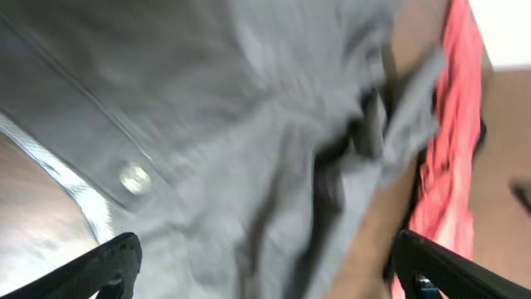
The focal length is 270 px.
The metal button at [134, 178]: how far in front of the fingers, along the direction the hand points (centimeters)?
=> Around 9.0 cm.
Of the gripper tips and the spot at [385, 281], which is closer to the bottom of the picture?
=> The spot at [385, 281].
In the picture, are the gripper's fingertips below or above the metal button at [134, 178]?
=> Below.
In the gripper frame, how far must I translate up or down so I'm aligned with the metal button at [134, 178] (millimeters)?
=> Down by 29 mm.
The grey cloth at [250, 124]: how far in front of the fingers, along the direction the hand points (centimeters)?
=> Around 16.5 cm.
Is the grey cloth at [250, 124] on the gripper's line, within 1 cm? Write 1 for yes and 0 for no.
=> 0
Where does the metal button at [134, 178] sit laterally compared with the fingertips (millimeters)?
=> Left by 93 mm.
